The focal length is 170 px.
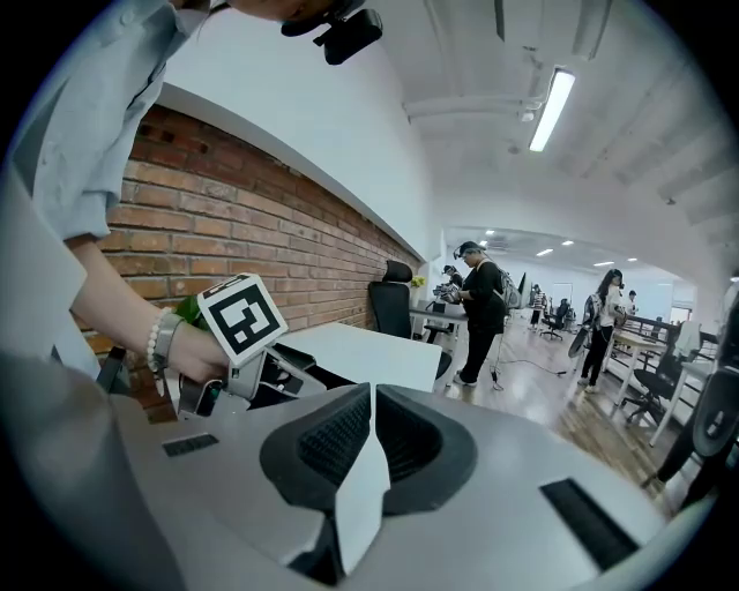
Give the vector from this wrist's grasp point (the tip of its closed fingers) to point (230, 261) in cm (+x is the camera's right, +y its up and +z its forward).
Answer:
(-46.4, 16.9, 37.7)

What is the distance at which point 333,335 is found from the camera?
0.814 metres

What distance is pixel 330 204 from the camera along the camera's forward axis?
0.877m

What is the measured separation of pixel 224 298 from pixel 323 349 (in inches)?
22.03

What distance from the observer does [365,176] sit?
89.0 cm

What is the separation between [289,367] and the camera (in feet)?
0.595

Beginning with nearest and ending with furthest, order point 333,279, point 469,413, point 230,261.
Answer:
point 469,413 < point 230,261 < point 333,279

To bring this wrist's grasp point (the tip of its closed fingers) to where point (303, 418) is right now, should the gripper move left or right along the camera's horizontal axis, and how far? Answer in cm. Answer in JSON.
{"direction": "left", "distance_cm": 2.4}

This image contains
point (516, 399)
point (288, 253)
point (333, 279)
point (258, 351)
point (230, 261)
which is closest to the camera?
point (258, 351)

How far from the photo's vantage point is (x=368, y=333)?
0.895 metres

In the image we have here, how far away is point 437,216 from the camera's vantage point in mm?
3089

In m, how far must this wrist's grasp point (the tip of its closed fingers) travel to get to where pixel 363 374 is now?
0.434

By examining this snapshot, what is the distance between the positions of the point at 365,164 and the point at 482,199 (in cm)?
286.5

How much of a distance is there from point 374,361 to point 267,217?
2.196 feet

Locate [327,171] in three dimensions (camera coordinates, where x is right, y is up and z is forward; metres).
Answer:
(-0.185, 0.519, 0.625)

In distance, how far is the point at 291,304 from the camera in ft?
2.460

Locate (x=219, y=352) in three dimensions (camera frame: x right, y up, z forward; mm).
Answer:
(-147, -55, 134)

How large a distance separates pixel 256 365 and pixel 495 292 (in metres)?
1.929

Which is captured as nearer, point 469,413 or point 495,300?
point 469,413

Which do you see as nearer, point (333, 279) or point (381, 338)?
point (381, 338)

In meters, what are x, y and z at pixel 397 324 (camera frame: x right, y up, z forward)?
(0.236, -0.263, 1.577)

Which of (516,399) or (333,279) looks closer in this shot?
(333,279)

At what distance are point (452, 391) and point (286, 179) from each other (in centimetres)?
220.5

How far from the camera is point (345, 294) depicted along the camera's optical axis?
44.98 inches

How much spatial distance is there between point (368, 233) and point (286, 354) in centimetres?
111.2

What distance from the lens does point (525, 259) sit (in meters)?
3.561

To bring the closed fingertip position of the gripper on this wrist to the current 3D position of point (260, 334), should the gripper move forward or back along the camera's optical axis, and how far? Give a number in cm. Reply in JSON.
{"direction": "forward", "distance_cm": 4.3}
